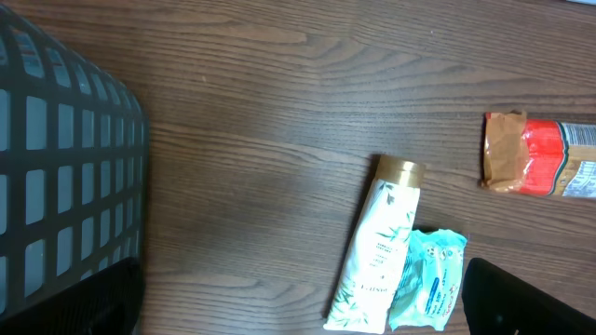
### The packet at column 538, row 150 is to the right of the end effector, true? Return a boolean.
true

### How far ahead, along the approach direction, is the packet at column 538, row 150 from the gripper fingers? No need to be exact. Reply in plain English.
The fingertips would draw level with the packet at column 538, row 150 after a forward move of 235 mm.

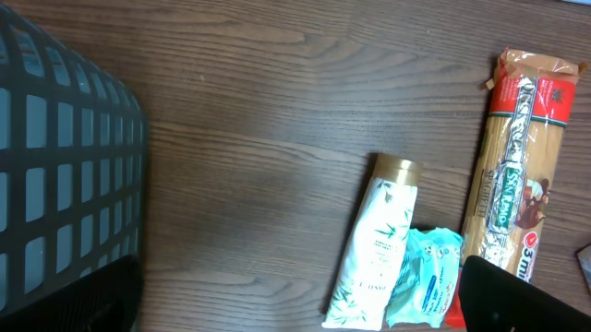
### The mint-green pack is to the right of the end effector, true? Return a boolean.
true

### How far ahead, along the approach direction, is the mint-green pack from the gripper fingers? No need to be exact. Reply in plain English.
The fingertips would draw level with the mint-green pack after a forward move of 163 mm.

